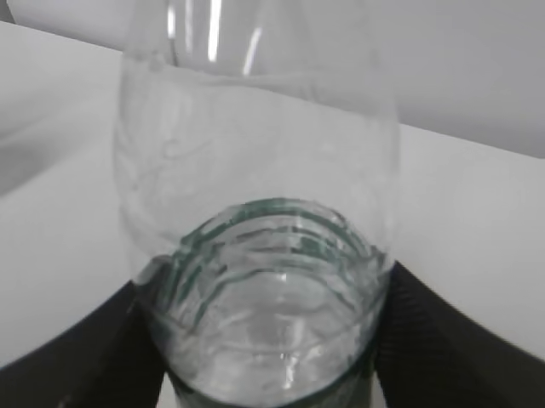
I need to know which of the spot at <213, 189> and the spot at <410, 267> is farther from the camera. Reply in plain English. Probably the spot at <213, 189>.
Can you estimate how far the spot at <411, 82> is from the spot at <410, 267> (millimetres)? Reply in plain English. 172 mm
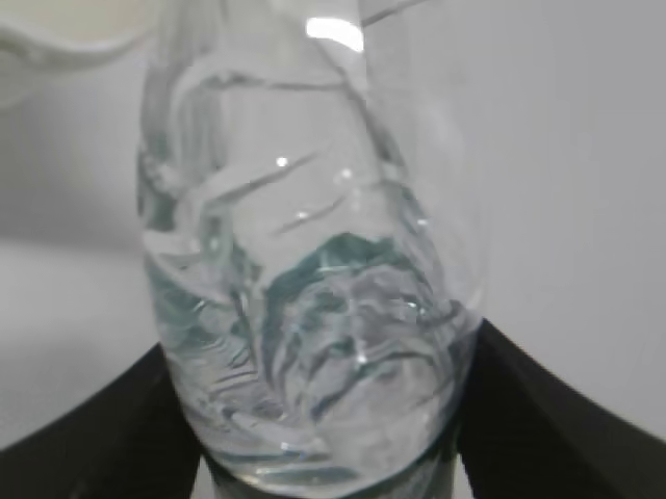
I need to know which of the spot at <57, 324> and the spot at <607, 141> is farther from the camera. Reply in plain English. Probably the spot at <607, 141>.
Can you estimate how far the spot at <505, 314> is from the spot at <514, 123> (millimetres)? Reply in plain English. 141 mm
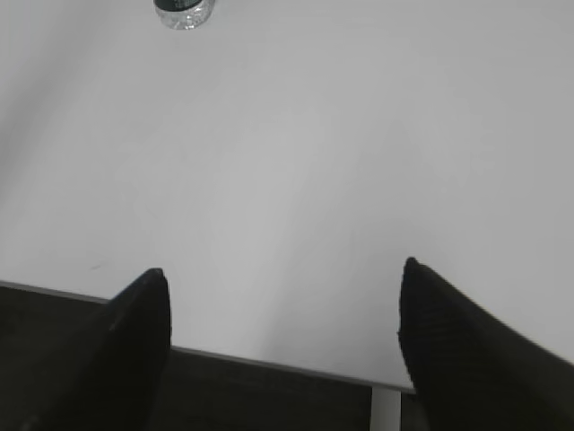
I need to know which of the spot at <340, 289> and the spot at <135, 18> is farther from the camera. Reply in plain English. Probably the spot at <135, 18>.
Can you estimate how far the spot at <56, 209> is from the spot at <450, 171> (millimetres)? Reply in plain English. 356 mm
